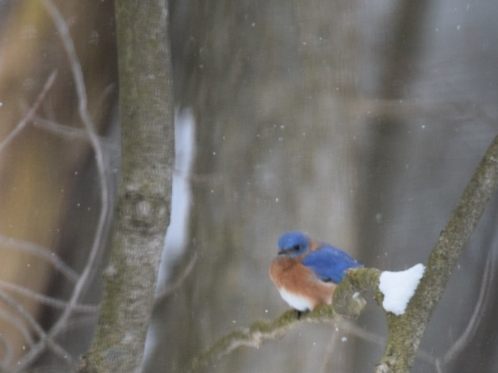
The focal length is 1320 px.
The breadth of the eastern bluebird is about 0.3 feet.
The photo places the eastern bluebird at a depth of 4.8 feet.
